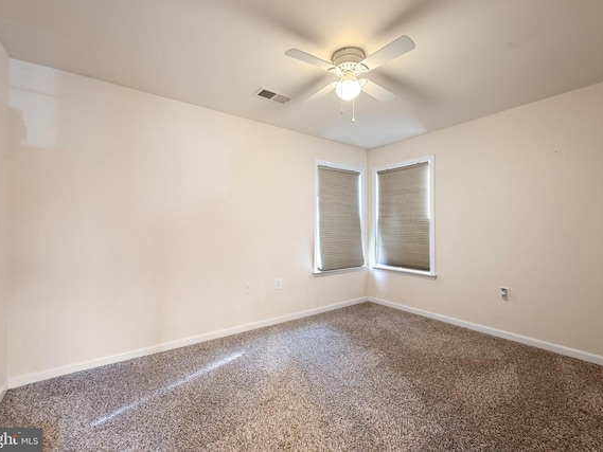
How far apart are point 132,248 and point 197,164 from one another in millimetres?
1027

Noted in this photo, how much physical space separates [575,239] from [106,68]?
4346 millimetres

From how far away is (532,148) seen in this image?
8.94 feet

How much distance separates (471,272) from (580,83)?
6.74 feet

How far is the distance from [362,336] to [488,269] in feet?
5.30

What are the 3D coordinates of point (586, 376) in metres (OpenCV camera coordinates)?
(2.30, 1.21, 2.15)

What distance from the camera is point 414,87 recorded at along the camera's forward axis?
246cm

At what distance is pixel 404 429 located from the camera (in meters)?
1.61

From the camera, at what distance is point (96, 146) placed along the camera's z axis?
241 centimetres

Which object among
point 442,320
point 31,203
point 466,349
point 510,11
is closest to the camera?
point 510,11

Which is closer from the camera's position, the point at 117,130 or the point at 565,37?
the point at 565,37

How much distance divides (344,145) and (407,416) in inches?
137

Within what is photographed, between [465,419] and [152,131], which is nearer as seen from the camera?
[465,419]

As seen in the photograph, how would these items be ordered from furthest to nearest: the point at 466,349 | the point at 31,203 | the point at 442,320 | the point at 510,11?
the point at 442,320 → the point at 466,349 → the point at 31,203 → the point at 510,11

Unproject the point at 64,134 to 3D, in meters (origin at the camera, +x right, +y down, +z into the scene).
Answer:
(-1.93, -0.74, 2.28)

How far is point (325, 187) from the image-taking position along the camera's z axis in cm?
398

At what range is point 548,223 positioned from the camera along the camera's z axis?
2626mm

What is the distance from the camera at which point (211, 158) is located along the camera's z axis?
299 centimetres

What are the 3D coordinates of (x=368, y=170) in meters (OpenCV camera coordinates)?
(1.10, -0.90, 4.46)

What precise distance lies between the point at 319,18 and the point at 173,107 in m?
1.77

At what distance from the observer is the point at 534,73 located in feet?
7.22

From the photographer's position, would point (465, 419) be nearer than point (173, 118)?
Yes

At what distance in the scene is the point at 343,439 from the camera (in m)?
1.54
